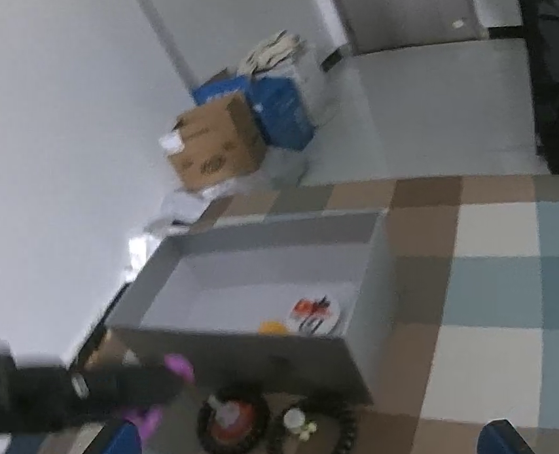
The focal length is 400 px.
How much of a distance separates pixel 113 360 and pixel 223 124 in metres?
0.944

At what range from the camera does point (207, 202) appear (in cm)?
121.3

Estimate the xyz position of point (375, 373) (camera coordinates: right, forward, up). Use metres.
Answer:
(0.052, 0.204, -0.079)

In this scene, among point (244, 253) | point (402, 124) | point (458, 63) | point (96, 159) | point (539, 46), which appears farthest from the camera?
point (458, 63)

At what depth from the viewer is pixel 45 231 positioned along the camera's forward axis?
969 millimetres

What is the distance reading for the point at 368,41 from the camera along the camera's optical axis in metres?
2.361

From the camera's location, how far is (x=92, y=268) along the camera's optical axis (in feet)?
3.558

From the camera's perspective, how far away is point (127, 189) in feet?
3.917

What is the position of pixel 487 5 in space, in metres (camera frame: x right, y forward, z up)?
(1.127, 1.849, 1.343)

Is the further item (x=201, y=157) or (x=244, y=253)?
(x=201, y=157)

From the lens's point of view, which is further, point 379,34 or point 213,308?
point 379,34

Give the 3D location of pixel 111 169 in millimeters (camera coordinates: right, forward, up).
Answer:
(-506, 1148, 191)

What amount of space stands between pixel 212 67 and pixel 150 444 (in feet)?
5.058

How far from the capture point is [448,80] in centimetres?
164.4

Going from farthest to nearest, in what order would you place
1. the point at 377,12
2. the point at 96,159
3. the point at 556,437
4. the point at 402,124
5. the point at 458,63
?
1. the point at 377,12
2. the point at 458,63
3. the point at 402,124
4. the point at 96,159
5. the point at 556,437

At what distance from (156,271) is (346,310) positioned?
151 mm

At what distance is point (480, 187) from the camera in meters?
0.313

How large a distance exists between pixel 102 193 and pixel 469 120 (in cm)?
122.1

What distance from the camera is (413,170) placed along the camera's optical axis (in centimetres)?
115.9

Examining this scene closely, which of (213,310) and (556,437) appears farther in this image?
(213,310)

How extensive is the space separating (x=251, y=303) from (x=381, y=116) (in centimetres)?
140.3

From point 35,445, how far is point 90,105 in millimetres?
928

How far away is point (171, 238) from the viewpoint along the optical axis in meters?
0.325
